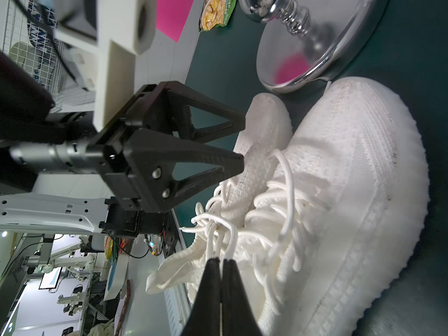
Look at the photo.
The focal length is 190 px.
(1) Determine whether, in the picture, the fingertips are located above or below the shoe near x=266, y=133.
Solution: below
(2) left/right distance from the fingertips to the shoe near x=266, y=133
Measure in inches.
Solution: 2.1 in to the right
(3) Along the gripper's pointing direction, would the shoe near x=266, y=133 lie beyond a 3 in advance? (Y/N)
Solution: Y
